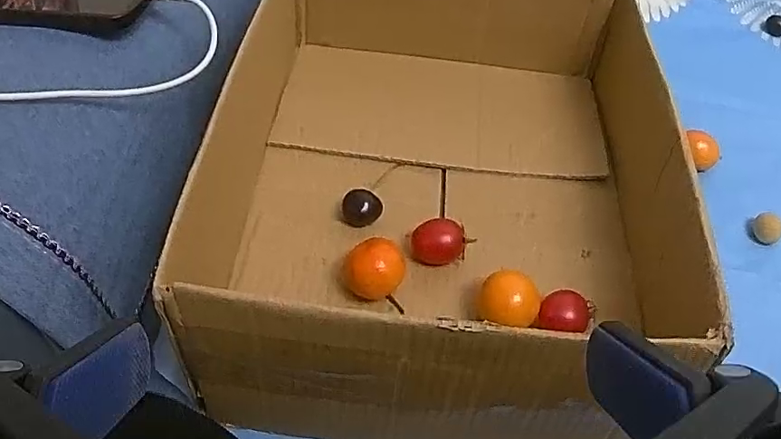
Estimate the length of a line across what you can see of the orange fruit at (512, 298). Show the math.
True span ~ 3.7 cm
Opposite edges: (479, 290), (539, 305)
Span in the image = sqrt((539 - 479)**2 + (305 - 290)**2) = 62 px
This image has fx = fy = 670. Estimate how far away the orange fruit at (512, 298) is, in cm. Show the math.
Distance from the camera = focal length * true span / span in the image = 670 * 3.7 / 62 = 40.0 cm
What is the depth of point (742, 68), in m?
0.647
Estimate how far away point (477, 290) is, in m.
0.425
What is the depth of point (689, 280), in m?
0.340
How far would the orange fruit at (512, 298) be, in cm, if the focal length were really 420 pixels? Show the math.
Distance from the camera = focal length * true span / span in the image = 420 * 3.7 / 62 = 25.1 cm
